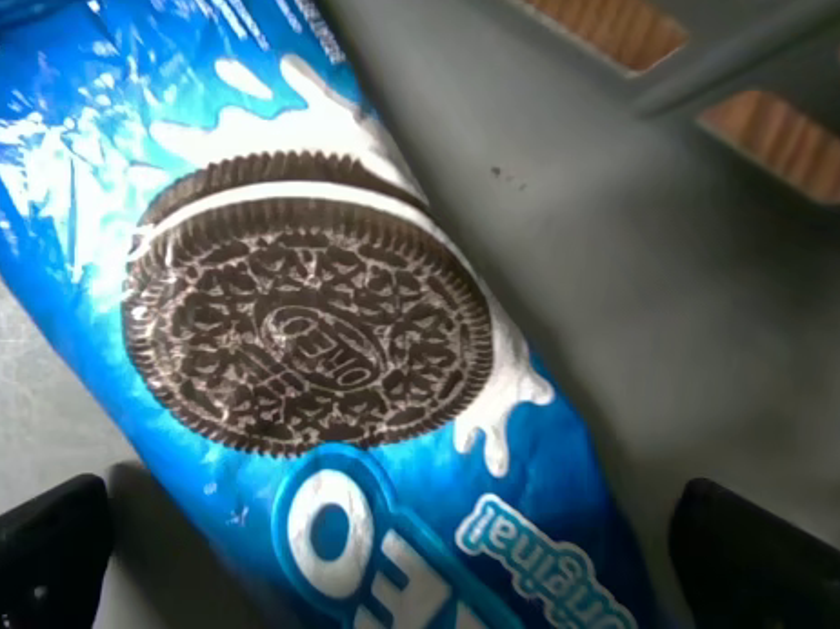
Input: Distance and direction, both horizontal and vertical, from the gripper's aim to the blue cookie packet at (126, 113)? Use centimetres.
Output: left: 3.1 cm / up: 6.1 cm
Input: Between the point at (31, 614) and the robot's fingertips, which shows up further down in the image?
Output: the point at (31, 614)
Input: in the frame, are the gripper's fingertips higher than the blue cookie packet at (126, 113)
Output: no
